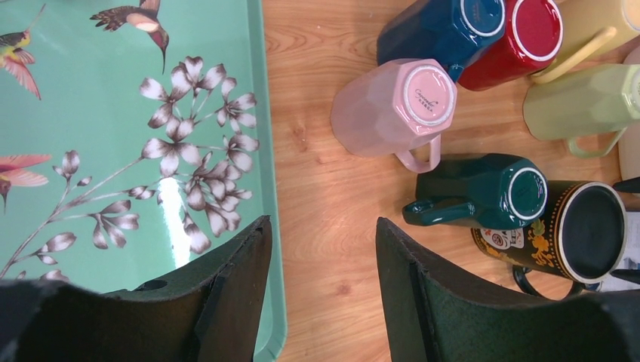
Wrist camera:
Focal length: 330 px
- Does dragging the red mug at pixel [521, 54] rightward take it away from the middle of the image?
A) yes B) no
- A) yes
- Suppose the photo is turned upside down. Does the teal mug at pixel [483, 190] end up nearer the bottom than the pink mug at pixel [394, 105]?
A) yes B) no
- B) no
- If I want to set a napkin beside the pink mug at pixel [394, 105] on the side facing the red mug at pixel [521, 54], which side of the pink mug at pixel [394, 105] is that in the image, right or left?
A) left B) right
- B) right
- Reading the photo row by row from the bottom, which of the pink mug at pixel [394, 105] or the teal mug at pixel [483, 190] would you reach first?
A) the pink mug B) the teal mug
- B) the teal mug
